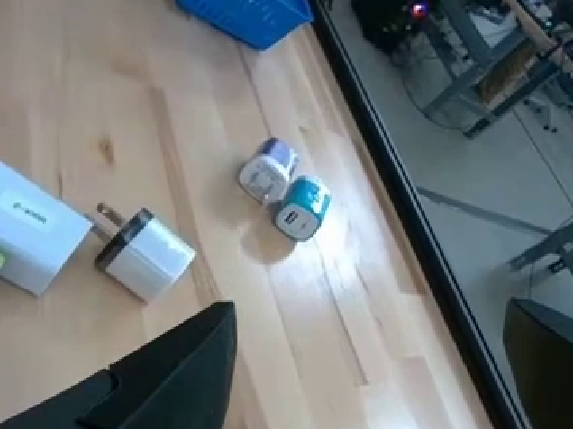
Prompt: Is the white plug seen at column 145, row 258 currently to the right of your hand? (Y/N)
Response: N.

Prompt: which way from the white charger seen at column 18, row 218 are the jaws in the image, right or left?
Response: Right.

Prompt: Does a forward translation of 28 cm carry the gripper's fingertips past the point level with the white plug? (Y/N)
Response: Y.

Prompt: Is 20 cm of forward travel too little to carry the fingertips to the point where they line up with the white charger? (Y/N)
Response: N.

